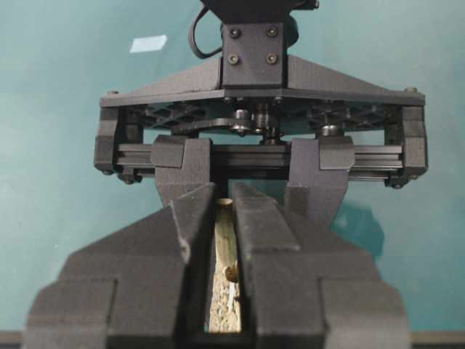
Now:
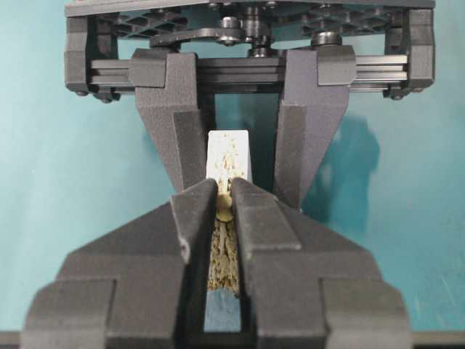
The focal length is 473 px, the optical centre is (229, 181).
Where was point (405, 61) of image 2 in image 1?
[400, 151]
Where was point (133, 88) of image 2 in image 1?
[153, 169]
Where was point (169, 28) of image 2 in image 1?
[189, 120]
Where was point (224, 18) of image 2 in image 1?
[237, 110]
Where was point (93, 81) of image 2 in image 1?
[118, 162]
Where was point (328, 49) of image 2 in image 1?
[330, 138]
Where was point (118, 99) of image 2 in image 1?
[139, 181]
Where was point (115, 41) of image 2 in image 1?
[141, 130]
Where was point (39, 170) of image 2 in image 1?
[62, 246]
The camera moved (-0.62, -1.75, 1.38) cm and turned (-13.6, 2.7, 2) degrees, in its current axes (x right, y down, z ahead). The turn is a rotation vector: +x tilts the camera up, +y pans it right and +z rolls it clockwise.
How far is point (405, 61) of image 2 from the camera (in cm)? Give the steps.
In image 1: (400, 151)
Lens distortion: small
With the camera's turn undone = (400, 151) rotated by (13.6, -2.7, -2) degrees = (379, 30)
Disparity in y = 30 − 61 = -31 px
Pixels from centre = 30 − 181 = -151 px
Depth = (focal length × move down − pixels from centre × move ahead) ÷ disparity = (473 × (-1.75) − (-151) × 1.38) ÷ (-31) = (-827.75 − (-208.38)) ÷ (-31) = -619.37 ÷ (-31) = 20.0 cm
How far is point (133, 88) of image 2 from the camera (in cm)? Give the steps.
In image 1: (153, 169)
Lens distortion: small
With the camera's turn undone = (153, 169) rotated by (13.6, -2.7, -2) degrees = (124, 56)
Disparity in y = 56 − 88 = -32 px
Pixels from centre = 56 − 181 = -125 px
Depth = (focal length × move down − pixels from centre × move ahead) ÷ disparity = (473 × (-1.75) − (-125) × 1.38) ÷ (-32) = (-827.75 − (-172.5)) ÷ (-32) = -655.25 ÷ (-32) = 20.5 cm
